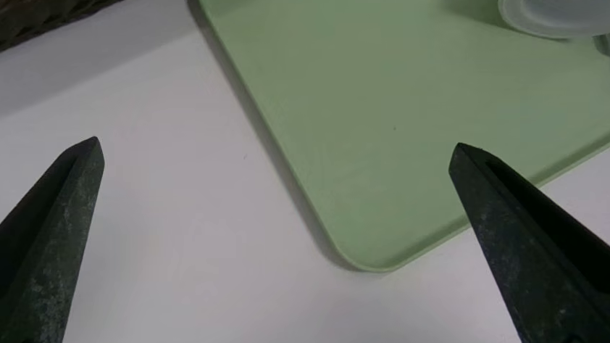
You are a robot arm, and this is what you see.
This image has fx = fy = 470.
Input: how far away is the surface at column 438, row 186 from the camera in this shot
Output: 35.7 cm
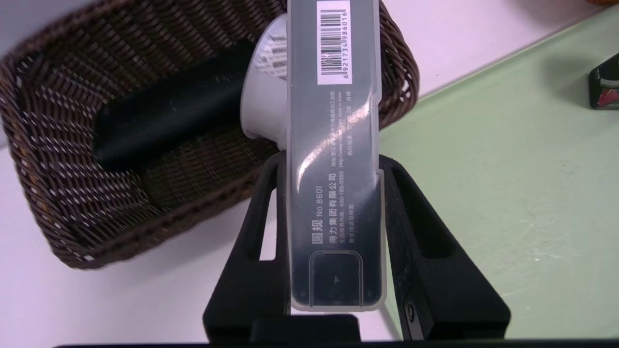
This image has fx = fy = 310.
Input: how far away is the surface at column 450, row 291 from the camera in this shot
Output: 6.9 cm
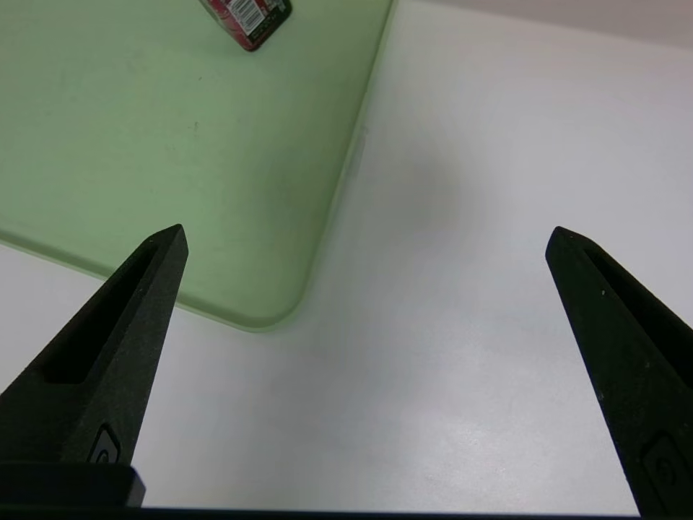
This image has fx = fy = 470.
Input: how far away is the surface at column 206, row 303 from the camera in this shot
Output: 29.7 cm
